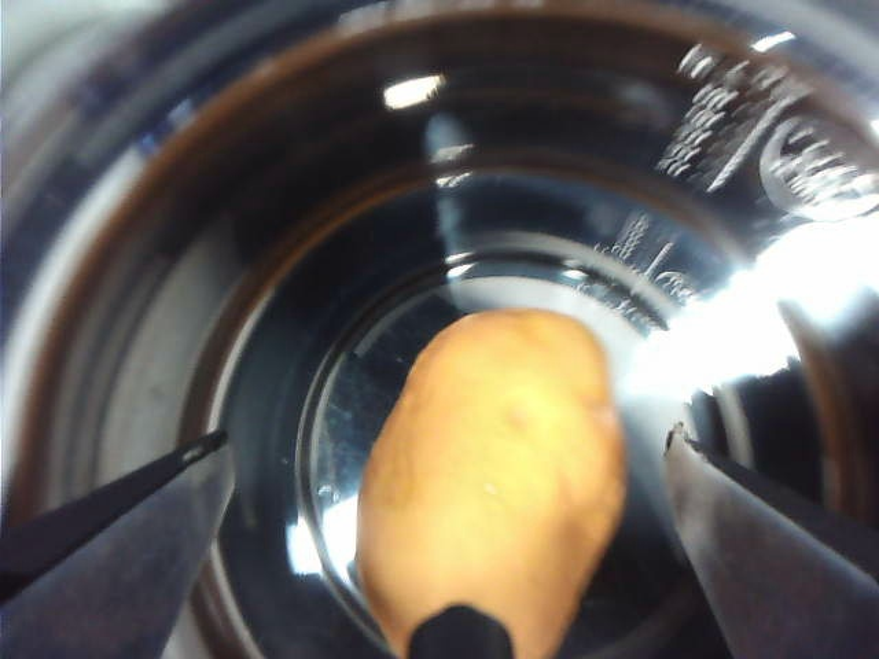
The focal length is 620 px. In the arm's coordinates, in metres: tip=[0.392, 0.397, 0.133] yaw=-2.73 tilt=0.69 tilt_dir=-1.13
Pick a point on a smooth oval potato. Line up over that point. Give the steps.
Smooth oval potato: at (493, 474)
Going straight down, the gripper lands at: (450, 448)
Error right in the image ≈ 0.010 m
Error up in the image ≈ -0.005 m
Image right, in the arm's axes = (cos(yaw), sin(yaw)) = (cos(-2.73), sin(-2.73)) = (-0.916, -0.400)
Image up, in the arm's axes = (-sin(yaw), cos(yaw)) = (0.400, -0.916)
Move = error right × image right + error up × image up = 0.010 × (-0.916, -0.400) + (-0.005) × (0.400, -0.916) = (-0.011, 0.001) m
Goal = tip + move = (0.392, 0.397) + (-0.011, 0.001) = (0.381, 0.398) m
Distance to move = √((-0.011)² + 0.001²) = 0.011 m
Lined up to begin with (within 0.02 m)? 0.011 < 0.02, so yes
